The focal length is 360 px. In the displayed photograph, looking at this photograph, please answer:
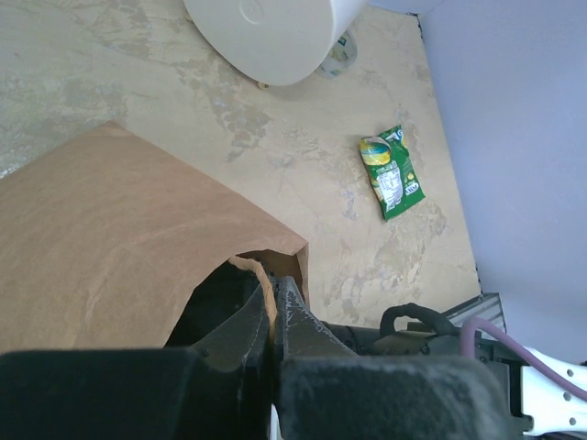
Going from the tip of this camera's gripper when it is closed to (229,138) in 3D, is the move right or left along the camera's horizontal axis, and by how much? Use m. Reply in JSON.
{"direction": "left", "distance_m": 0.101}

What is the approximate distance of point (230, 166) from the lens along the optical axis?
0.561 meters

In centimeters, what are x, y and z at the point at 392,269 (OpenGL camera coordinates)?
(18.8, -9.1, -71.2)

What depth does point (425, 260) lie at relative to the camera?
76.7 centimetres

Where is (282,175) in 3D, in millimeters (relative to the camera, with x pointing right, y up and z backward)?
(-26, 81, -609)

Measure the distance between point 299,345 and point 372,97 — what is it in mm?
754

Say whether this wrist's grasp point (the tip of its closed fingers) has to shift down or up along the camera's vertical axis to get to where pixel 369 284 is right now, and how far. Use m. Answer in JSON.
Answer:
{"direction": "down", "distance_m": 0.091}

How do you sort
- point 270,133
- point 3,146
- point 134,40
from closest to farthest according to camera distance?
1. point 3,146
2. point 134,40
3. point 270,133

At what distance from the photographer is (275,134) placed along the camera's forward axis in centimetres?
61.4

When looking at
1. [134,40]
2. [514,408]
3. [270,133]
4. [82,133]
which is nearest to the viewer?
[514,408]

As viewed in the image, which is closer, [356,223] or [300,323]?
[300,323]

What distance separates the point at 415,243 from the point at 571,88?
42.2 cm

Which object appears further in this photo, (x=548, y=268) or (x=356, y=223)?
(x=548, y=268)

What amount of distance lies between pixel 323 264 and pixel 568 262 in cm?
52.8

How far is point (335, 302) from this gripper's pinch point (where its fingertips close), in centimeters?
49.9

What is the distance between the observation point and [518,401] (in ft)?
0.843

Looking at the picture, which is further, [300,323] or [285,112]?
[285,112]

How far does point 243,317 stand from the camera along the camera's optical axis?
97 millimetres

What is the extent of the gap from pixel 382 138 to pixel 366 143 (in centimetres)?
5.3

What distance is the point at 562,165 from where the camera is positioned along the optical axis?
2.348 ft

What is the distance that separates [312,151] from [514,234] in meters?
0.523

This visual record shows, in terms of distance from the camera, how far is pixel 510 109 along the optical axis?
0.781 m

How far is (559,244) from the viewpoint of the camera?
0.739m

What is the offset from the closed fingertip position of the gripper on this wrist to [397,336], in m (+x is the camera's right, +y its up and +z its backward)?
(0.067, -0.043, -0.063)

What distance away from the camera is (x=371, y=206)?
0.705 meters

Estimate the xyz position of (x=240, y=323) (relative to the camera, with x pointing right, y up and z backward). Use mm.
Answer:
(-15, -26, -93)

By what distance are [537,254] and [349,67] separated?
57.6cm
